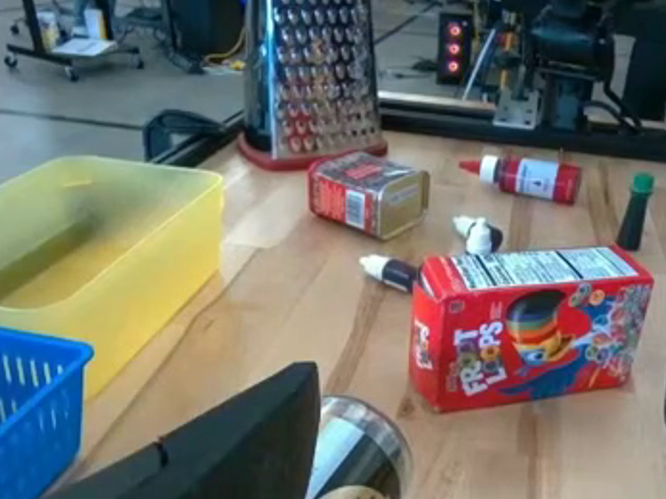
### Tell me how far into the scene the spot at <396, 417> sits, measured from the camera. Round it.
~29 centimeters.

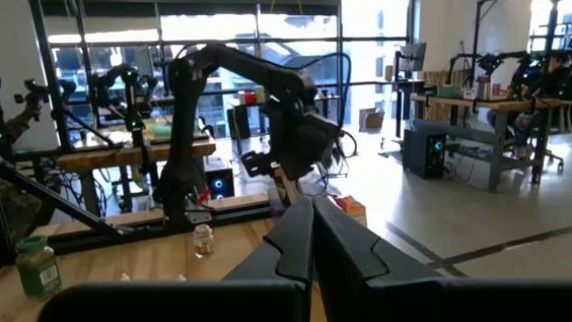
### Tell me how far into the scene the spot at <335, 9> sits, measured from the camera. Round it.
~430 centimeters.

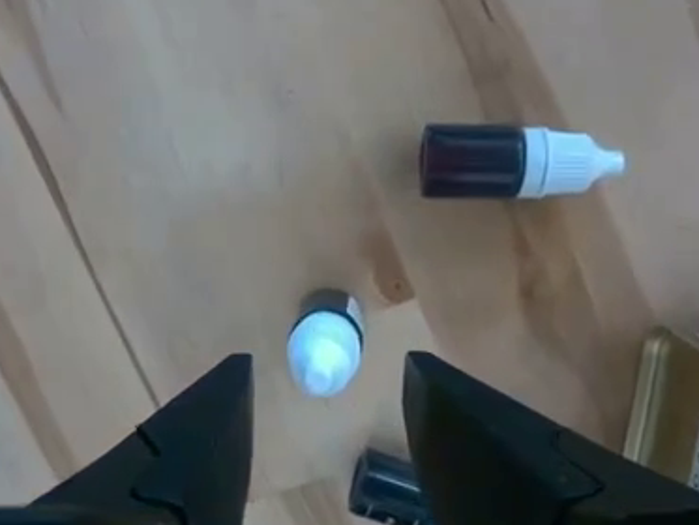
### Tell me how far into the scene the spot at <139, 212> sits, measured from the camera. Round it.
~17 centimeters.

